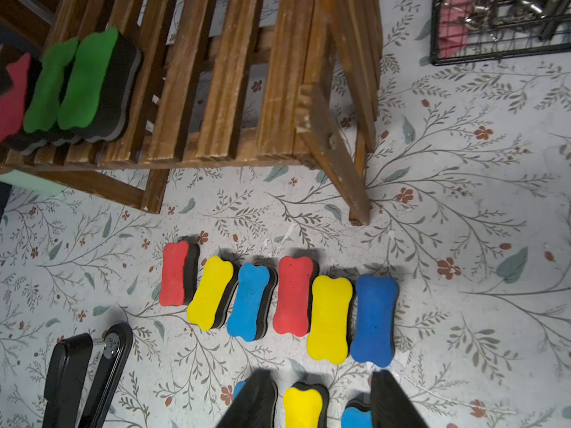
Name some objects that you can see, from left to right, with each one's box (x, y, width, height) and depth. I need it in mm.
1. green eraser: [23, 38, 56, 95]; 188 mm
2. green eraser: [57, 28, 62, 102]; 175 mm
3. red eraser: [159, 240, 38, 66]; 303 mm
4. yellow eraser: [186, 255, 52, 75]; 286 mm
5. blue eraser: [227, 263, 50, 79]; 268 mm
6. red eraser: [272, 256, 45, 81]; 263 mm
7. yellow eraser: [307, 275, 46, 89]; 247 mm
8. blue eraser: [350, 275, 48, 93]; 227 mm

